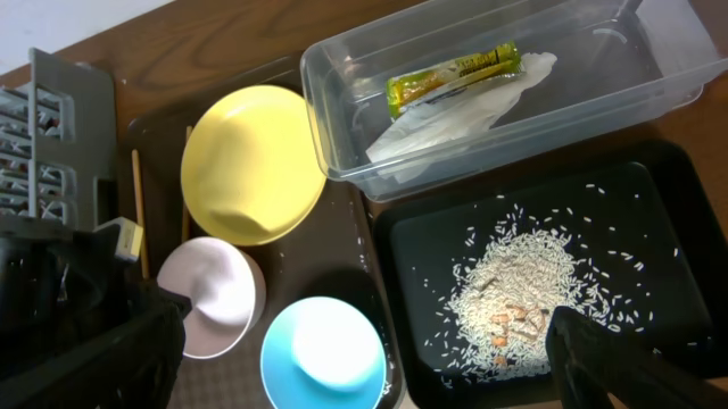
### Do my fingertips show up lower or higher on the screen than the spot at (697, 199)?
Lower.

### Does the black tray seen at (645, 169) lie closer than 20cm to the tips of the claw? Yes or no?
No.

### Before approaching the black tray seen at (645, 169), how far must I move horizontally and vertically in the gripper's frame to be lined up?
Right by 25.9cm and down by 4.0cm.

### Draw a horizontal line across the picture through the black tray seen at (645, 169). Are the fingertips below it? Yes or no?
Yes.

